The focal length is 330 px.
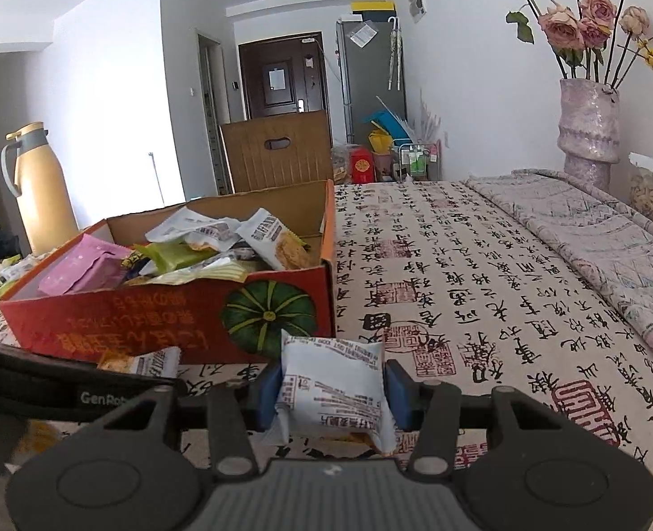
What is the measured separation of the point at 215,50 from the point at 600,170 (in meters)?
4.279

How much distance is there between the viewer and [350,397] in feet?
0.393

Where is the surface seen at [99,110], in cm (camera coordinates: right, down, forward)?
(-207.6, -146.3, 229.8)

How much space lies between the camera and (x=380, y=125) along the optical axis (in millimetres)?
2554

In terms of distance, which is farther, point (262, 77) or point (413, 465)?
point (262, 77)

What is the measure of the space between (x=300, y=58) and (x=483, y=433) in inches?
193.92

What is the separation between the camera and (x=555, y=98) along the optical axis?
668mm

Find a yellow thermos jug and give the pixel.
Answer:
[42, 194]

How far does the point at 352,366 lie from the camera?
13.1 centimetres

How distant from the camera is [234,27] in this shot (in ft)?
12.254

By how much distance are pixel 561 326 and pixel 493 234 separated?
7.64 inches

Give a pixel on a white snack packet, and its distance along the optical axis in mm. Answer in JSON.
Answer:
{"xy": [333, 387], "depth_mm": 122}

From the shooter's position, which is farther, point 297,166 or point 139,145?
point 139,145

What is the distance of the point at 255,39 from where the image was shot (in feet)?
12.584

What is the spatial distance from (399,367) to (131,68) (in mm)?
3208

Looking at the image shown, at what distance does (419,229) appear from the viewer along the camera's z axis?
0.413 meters

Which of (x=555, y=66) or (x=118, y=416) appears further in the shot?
(x=555, y=66)

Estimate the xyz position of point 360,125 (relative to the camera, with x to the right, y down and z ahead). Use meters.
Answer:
(0.297, -1.277, 2.840)

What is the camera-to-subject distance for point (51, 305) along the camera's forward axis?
195 mm
